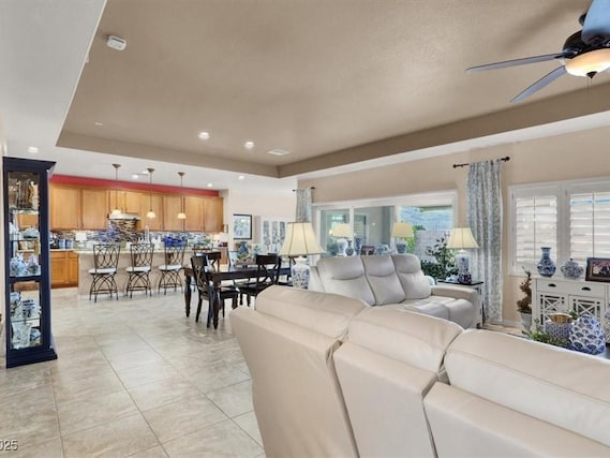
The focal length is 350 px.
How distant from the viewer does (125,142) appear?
5.58 m

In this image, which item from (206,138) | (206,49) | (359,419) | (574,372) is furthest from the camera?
(206,138)

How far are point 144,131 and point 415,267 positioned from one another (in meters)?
4.22

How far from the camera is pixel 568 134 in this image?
4423 millimetres

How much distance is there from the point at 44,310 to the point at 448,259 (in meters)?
5.40

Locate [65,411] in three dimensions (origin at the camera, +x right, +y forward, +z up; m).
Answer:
(-1.69, 2.44, -1.29)

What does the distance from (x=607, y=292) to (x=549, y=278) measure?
531 mm

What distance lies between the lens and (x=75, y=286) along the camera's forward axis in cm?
816

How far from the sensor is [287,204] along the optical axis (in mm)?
11657

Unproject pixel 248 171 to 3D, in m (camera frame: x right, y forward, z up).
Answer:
(-1.19, 7.25, 1.20)

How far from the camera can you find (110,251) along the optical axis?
6.99m

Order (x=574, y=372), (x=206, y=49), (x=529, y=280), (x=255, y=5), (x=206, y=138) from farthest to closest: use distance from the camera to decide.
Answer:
1. (x=206, y=138)
2. (x=529, y=280)
3. (x=206, y=49)
4. (x=255, y=5)
5. (x=574, y=372)

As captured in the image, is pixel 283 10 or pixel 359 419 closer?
pixel 359 419

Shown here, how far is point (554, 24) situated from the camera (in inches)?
99.9

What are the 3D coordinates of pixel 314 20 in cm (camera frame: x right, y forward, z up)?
(7, 247, 147)

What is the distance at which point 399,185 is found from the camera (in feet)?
20.7

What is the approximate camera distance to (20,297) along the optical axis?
3432 mm

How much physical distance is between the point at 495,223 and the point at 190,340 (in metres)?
4.37

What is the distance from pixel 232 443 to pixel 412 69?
3.28 meters

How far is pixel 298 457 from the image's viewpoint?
1.54 m

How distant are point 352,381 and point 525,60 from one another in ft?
7.76

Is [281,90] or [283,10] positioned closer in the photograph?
[283,10]

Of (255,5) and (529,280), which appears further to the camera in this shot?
(529,280)
